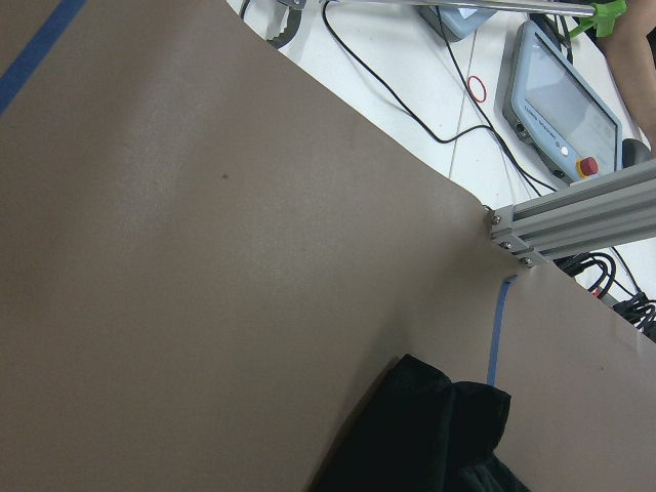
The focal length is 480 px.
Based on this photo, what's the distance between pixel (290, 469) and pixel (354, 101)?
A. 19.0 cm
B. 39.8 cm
B
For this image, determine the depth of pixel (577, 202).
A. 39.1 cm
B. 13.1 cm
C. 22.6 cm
A
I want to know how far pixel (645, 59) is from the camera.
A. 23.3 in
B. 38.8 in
B
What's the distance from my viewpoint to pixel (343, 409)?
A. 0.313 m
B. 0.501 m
A
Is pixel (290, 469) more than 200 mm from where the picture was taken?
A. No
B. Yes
B
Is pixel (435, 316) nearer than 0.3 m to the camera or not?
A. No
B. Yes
A
